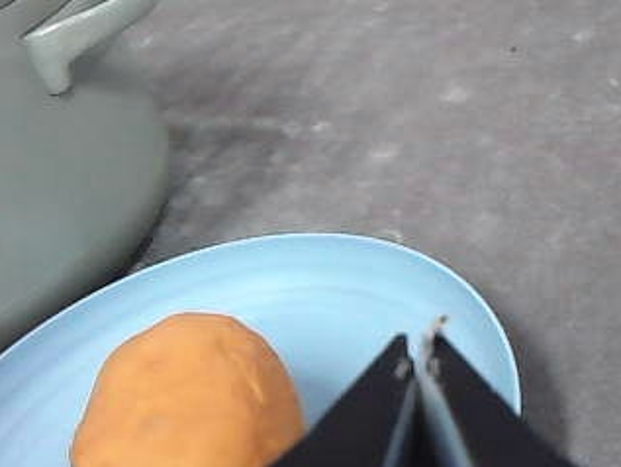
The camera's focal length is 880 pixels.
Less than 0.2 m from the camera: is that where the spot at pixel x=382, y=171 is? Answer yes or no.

No

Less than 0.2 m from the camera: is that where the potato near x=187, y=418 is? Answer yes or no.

No

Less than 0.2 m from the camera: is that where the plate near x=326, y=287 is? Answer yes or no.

No

